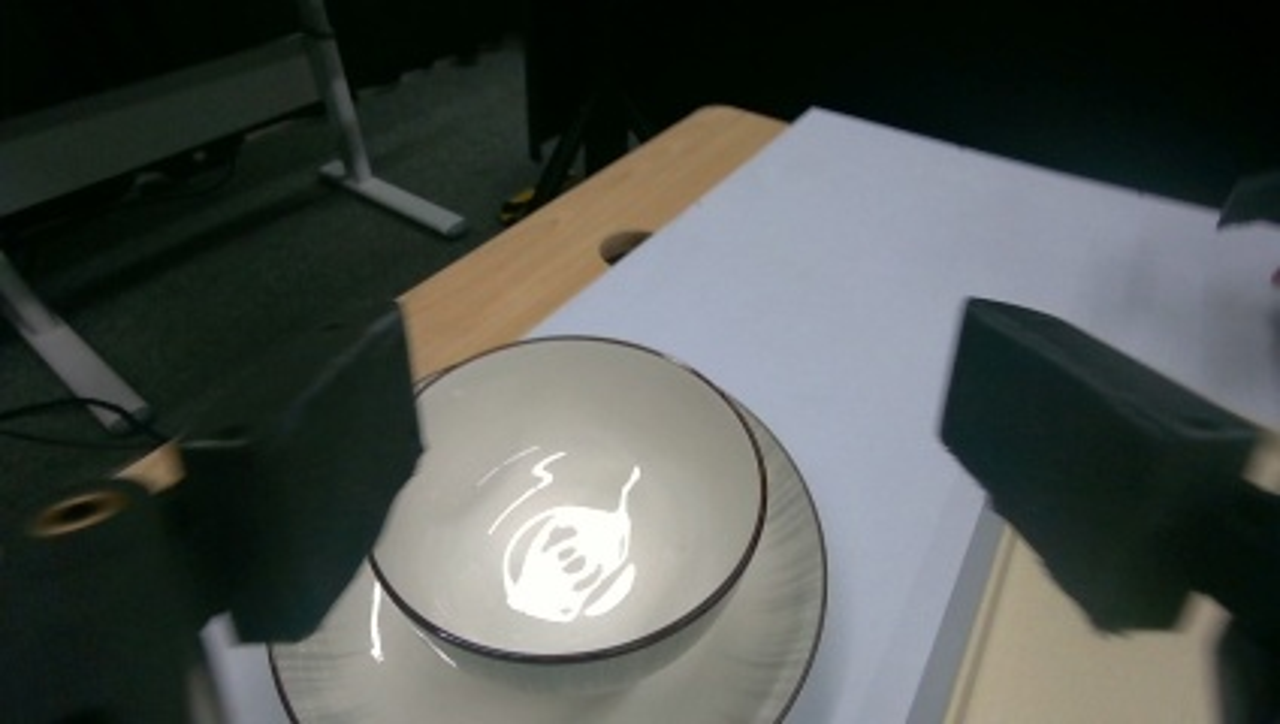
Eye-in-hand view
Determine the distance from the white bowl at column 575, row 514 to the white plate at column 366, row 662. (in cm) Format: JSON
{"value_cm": 9}
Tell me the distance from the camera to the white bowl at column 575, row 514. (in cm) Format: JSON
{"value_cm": 25}
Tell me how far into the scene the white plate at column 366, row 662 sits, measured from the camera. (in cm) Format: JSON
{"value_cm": 20}
